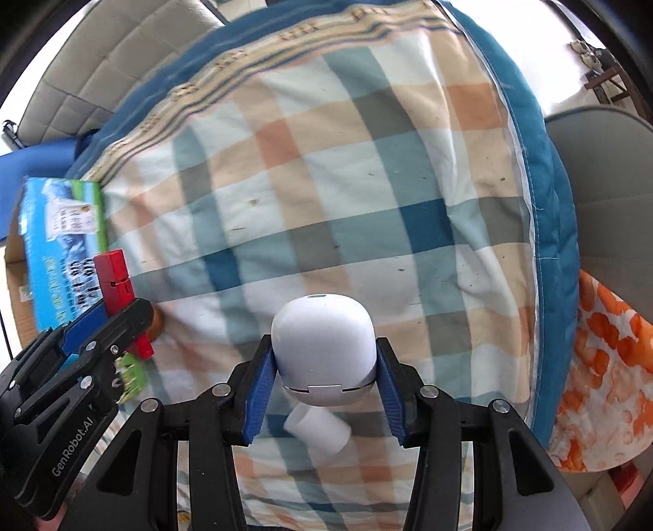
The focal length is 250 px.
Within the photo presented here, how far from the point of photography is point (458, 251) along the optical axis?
138 mm

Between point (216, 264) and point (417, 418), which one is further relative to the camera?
point (216, 264)

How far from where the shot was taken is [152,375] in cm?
21.1

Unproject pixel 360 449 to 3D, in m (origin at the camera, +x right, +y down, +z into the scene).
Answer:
(0.032, 0.147, 0.178)

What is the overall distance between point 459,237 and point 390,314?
0.065 m

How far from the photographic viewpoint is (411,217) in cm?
13.9

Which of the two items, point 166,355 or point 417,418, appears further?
point 166,355

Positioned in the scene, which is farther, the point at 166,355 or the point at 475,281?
the point at 166,355

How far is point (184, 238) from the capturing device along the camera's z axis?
0.552ft

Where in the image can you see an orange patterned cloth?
(604,387)

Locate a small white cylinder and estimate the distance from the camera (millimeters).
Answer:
(318,432), 171 millimeters

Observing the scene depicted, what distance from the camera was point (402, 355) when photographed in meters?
0.157

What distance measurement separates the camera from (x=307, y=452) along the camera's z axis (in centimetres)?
18.7

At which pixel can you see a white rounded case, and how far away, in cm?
(322, 347), 9.8 cm

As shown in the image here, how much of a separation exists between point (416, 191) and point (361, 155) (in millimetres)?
39

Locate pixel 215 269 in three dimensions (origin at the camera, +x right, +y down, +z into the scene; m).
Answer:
(-0.078, -0.006, 0.170)

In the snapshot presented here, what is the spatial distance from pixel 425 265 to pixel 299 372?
0.313 feet

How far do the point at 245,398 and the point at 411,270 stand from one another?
0.114m

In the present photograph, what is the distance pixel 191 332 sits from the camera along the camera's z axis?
7.29 inches

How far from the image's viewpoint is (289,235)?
0.154 m
